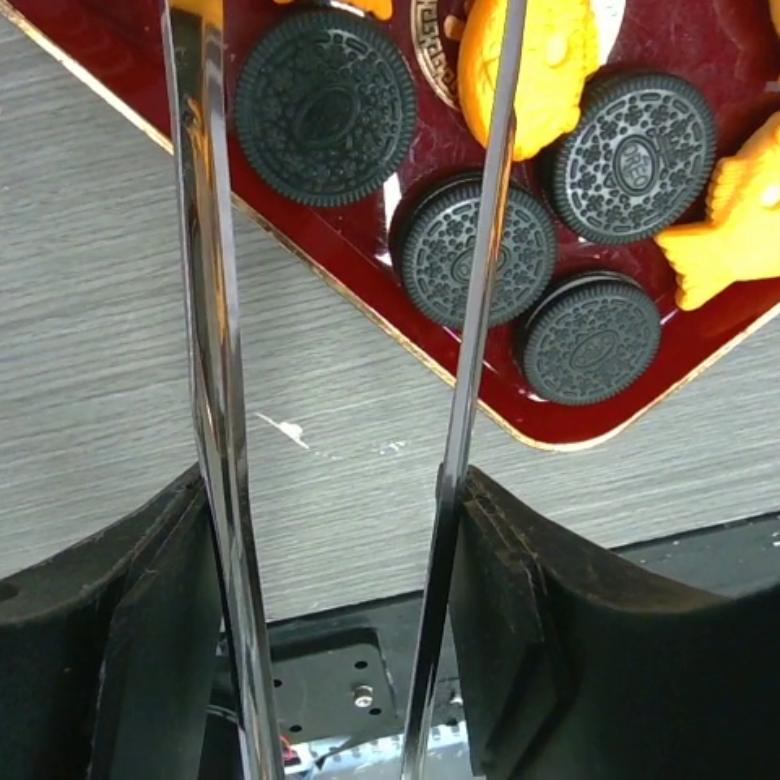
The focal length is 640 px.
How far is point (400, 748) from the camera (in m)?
0.342
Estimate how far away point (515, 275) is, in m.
0.186
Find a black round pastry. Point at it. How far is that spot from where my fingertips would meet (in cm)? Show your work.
Where the fingertips would meet: at (339, 472), depth ~ 14.9 cm
Black round pastry: at (325, 104), depth ~ 15.5 cm
Ahead = object depth - fingertip depth = 15.5 - 14.9 = 0.6 cm
Right of the fingertips ~ -0.4 cm
Down from the fingertips ~ -8.9 cm
Straight-line distance = sqrt(ahead**2 + right**2 + down**2) = sqrt(0.6**2 + (-0.4)**2 + (-8.9)**2) = 8.9 cm
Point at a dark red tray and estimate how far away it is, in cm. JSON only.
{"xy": [722, 44], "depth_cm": 16.9}
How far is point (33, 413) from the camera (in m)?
0.211
